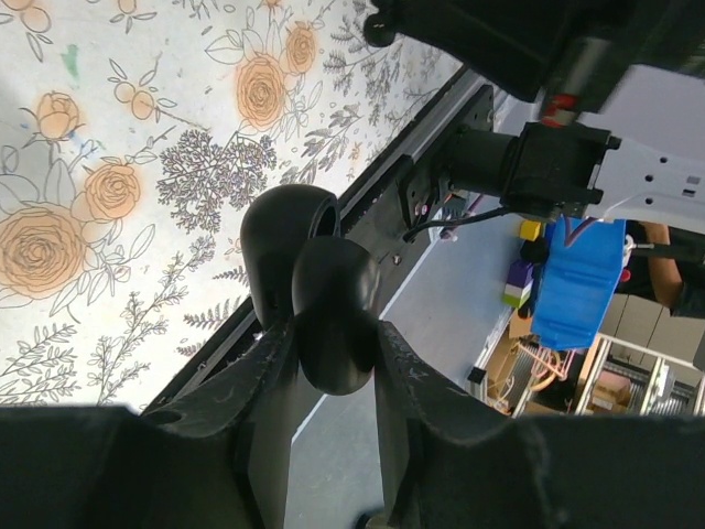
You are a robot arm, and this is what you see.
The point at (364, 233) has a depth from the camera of 410 mm.
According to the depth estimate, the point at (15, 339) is 200 mm from the camera.
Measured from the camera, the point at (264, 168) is 295 mm away.
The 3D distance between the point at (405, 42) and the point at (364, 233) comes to 159 mm.
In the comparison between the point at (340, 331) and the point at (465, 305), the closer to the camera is the point at (340, 331).
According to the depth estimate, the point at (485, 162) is 461 mm from the camera.
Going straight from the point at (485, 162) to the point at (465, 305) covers 300 mm.
